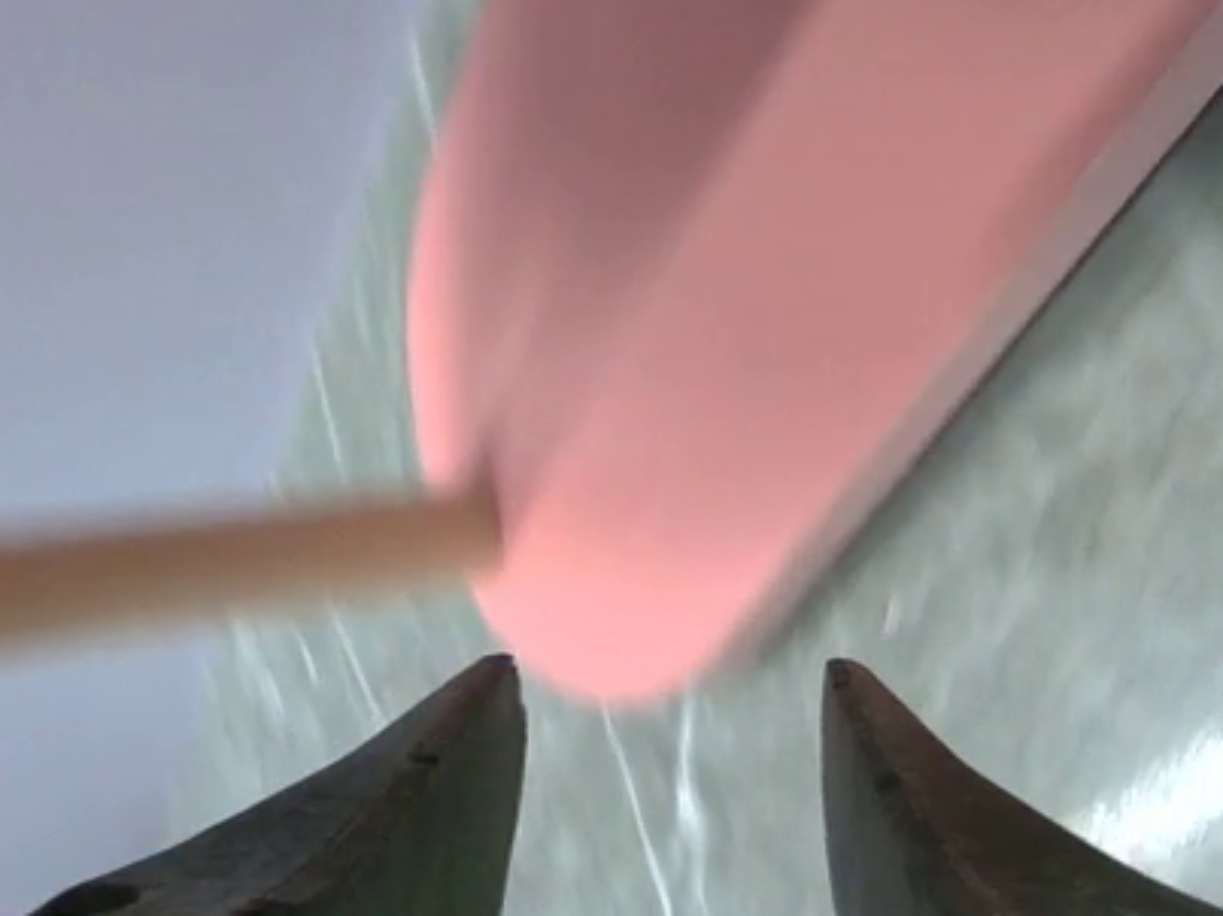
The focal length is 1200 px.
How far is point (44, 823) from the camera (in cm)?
79.7
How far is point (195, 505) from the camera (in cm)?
58.5
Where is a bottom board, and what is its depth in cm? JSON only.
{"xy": [717, 244], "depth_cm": 25.2}
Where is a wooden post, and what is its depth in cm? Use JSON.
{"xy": [216, 562], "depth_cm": 29.5}
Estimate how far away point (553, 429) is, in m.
0.312
